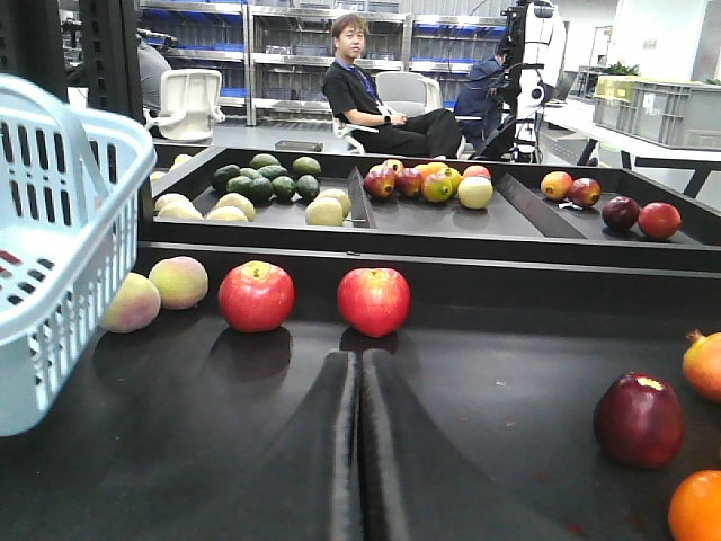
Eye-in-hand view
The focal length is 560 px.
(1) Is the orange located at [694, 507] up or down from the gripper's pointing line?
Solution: Down.
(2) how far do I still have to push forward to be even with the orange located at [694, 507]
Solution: About 0.216 meters.
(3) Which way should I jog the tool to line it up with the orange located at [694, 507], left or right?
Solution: Right.
